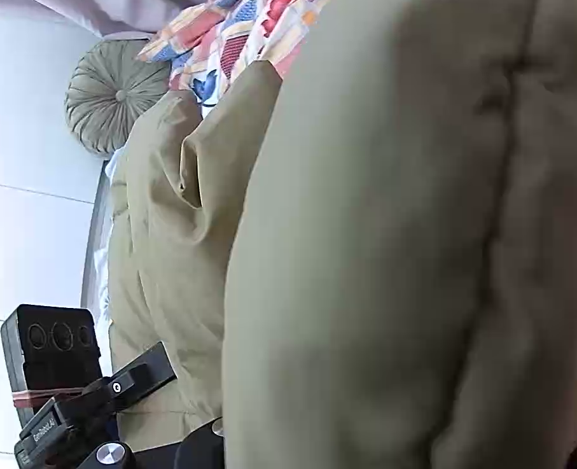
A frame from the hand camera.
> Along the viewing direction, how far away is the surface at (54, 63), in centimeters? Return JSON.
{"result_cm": 100.6}
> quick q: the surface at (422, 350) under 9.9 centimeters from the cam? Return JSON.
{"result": true}
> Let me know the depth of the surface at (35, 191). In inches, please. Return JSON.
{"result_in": 38.2}
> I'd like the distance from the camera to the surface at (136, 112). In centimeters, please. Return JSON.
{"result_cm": 103.9}
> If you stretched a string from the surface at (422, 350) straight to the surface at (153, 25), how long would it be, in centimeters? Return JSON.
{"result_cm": 119.2}
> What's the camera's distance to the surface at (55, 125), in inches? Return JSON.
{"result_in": 39.4}
